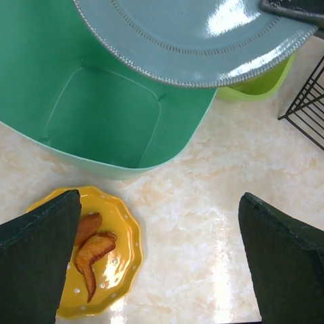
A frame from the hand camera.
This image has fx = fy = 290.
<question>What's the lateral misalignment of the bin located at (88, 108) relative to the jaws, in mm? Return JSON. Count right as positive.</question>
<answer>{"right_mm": -116}</answer>
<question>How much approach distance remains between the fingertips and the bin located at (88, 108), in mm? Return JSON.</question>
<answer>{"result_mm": 309}</answer>
